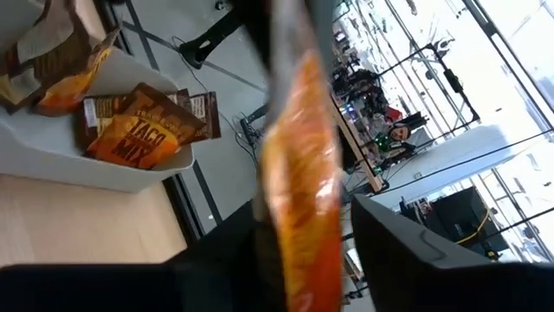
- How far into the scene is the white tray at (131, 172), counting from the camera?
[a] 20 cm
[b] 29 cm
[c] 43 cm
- [b] 29 cm
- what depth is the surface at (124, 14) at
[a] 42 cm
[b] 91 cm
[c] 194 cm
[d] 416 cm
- [c] 194 cm
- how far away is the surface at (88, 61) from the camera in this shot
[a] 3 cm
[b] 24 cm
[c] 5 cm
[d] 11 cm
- [b] 24 cm
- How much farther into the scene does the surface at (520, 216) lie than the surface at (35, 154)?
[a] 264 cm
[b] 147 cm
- [a] 264 cm
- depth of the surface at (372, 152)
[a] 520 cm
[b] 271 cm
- [b] 271 cm
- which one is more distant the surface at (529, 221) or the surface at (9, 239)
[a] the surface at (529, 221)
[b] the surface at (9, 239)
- [a] the surface at (529, 221)
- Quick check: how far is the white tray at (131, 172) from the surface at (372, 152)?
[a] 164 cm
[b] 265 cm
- [b] 265 cm
